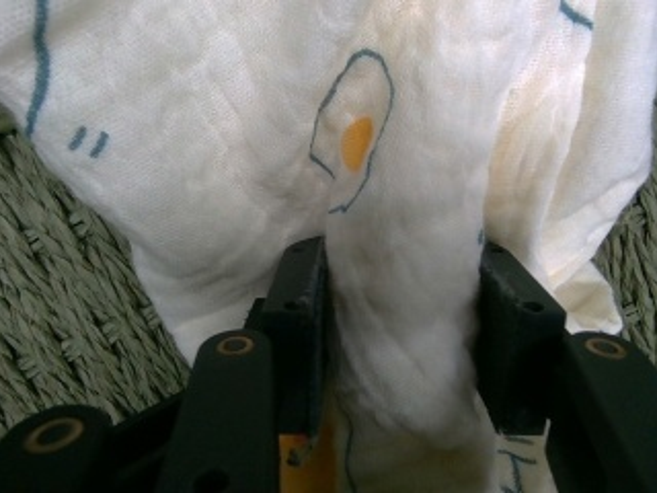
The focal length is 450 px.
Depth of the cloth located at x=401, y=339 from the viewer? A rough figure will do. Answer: 3 inches
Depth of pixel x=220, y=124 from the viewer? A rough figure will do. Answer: 4 inches
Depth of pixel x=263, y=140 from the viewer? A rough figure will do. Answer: 4 inches
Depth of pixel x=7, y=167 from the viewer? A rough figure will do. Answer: 4 inches
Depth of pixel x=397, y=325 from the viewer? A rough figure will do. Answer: 3 inches
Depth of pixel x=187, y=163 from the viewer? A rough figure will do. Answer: 3 inches
